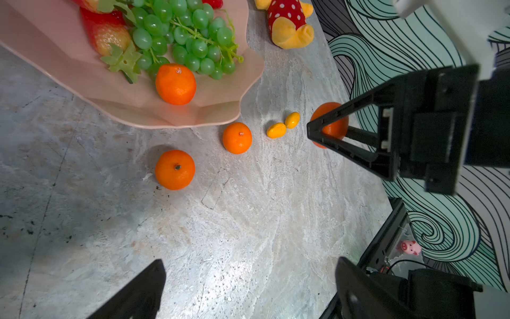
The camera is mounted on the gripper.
- distance, fingertips to the tangerine at (174,171) (centimeters): 13
- hand lateral shift for the strawberry at (105,27) (centimeters): 14 left
- the salmon-pink fruit bowl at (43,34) lateral displacement from the fingertips (centimeters): 17 left
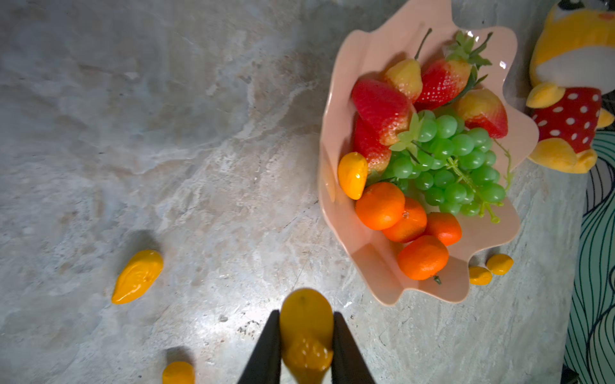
- distance, fingertips to the fruit bowl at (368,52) (centimeters): 18
